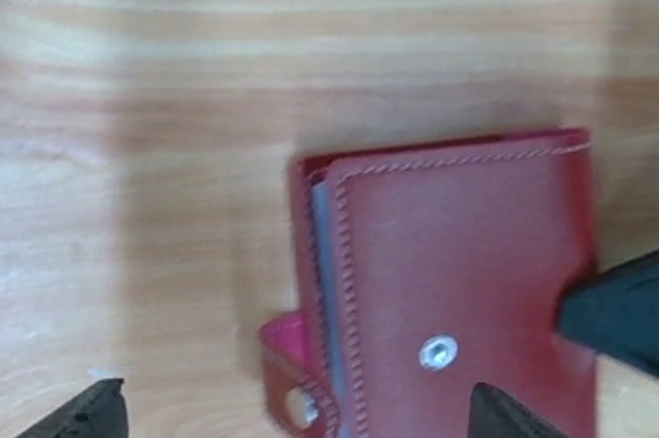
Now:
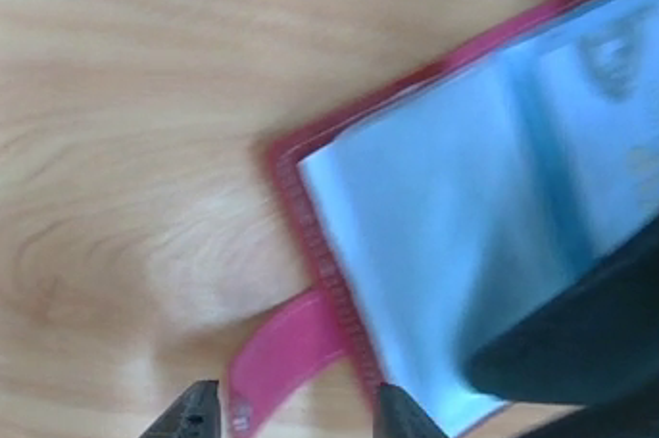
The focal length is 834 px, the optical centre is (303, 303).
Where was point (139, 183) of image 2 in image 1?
out of view
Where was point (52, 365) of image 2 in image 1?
out of view
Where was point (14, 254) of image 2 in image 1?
out of view
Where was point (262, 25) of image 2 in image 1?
out of view
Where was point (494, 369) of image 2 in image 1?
moved
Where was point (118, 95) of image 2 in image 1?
out of view
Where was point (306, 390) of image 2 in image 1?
out of view
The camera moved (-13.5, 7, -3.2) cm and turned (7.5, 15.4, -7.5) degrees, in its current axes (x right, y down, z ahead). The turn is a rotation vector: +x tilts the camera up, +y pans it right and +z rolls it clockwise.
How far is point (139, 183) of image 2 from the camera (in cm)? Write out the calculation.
In image 1: out of view, so can't triangulate
Depth ~ 20.5 cm
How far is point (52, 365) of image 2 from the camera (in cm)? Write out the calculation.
In image 1: out of view, so can't triangulate
Depth ~ 20.3 cm
